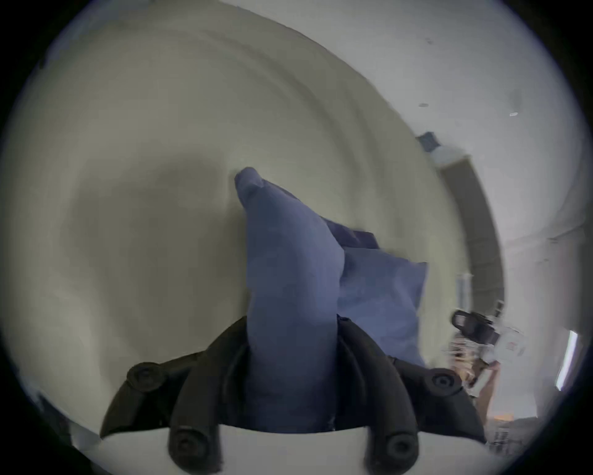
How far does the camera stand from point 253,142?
0.458ft

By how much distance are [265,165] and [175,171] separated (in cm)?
7.4

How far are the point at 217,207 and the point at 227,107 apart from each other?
0.352 ft

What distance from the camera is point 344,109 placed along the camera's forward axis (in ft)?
0.81

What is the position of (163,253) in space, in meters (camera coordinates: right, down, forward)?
(-0.083, 0.009, 0.088)

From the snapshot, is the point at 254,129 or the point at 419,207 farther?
the point at 419,207

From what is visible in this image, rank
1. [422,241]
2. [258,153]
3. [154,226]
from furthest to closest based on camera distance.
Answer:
[422,241] > [258,153] > [154,226]

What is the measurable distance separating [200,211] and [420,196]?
0.44m

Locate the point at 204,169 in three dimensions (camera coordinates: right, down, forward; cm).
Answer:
(-6.9, -5.1, 11.3)

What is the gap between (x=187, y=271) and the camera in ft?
0.32

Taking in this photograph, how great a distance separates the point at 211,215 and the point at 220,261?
0.03 meters

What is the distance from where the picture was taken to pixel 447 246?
16.84 inches

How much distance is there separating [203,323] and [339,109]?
0.33 metres

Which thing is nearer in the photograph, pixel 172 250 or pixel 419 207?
pixel 172 250

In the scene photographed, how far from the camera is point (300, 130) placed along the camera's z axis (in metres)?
0.17

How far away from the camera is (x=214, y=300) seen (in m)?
0.10

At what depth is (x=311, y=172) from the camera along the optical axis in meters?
0.17

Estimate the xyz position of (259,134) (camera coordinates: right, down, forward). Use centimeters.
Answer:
(-3.5, -9.8, 14.5)

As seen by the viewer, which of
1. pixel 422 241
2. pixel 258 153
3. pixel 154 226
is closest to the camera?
pixel 154 226

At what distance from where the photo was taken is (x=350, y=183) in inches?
7.74

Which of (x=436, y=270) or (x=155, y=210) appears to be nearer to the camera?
(x=155, y=210)

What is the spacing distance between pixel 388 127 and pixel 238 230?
489 millimetres

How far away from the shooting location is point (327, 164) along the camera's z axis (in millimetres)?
179
